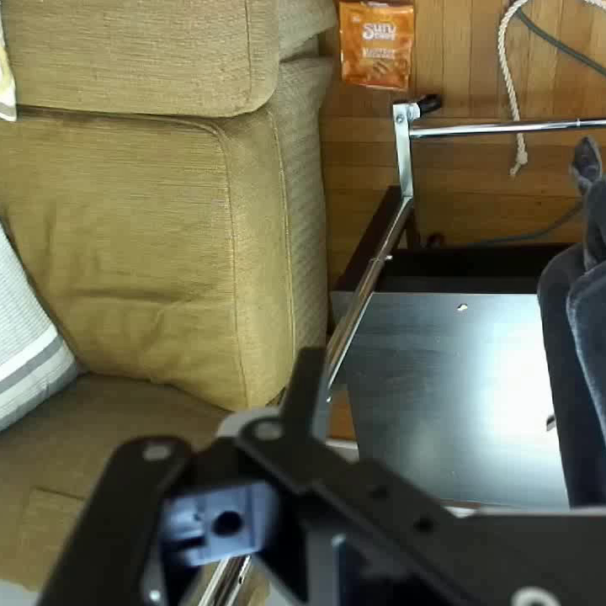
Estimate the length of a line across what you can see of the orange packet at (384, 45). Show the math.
True size: about 13.6 cm
Endpoints: (340, 45), (411, 45)
Size in pixels = 411 - 340 = 71 px
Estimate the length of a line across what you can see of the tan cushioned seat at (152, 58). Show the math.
True size: about 36.0 cm
Endpoints: (10, 58), (279, 58)
Size in pixels = 279 - 10 = 269 px
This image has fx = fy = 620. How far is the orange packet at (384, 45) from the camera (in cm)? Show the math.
Depth = focal length * true size / size in pixels = 620 * 13.6 / 71 = 118.8 cm
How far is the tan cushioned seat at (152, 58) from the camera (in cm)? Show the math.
Depth = focal length * true size / size in pixels = 620 * 36.0 / 269 = 83.0 cm
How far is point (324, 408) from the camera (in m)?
0.145
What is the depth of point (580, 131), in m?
1.167
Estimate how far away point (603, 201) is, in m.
0.583
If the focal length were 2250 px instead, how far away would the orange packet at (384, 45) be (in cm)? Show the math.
Depth = focal length * true size / size in pixels = 2250 * 13.6 / 71 = 431.0 cm
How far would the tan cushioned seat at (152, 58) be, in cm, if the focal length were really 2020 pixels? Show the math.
Depth = focal length * true size / size in pixels = 2020 * 36.0 / 269 = 270.3 cm
